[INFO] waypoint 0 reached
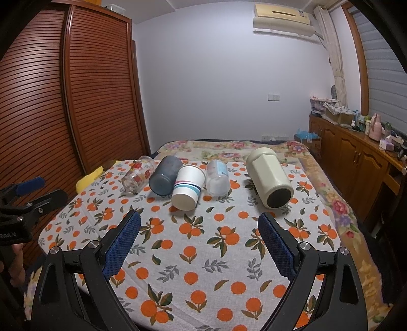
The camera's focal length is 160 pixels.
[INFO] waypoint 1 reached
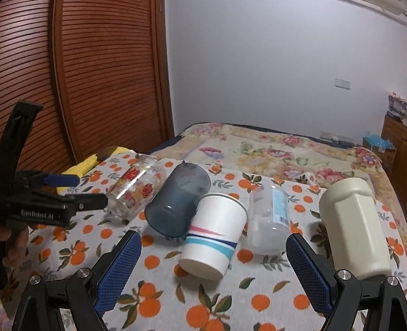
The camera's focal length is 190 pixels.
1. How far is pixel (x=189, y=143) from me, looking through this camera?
1.142 m
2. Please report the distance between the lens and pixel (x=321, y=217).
0.232 m
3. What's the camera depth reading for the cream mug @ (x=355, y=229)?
0.157 m
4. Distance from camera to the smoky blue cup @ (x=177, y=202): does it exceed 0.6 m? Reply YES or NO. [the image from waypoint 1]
NO
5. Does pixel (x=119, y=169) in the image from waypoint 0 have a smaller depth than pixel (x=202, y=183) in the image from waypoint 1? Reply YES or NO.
NO
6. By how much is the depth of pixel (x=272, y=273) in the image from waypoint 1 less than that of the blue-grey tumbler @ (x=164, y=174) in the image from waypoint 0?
0.163 m
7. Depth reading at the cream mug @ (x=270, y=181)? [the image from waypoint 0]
0.282 m
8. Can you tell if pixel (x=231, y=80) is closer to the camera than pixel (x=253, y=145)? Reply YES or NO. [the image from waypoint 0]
NO
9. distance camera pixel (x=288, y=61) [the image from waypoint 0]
1.525 m
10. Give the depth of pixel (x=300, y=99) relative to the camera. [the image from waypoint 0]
1.754 m
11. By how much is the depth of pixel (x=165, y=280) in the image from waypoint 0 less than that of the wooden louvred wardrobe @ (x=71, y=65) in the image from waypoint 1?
0.433 m
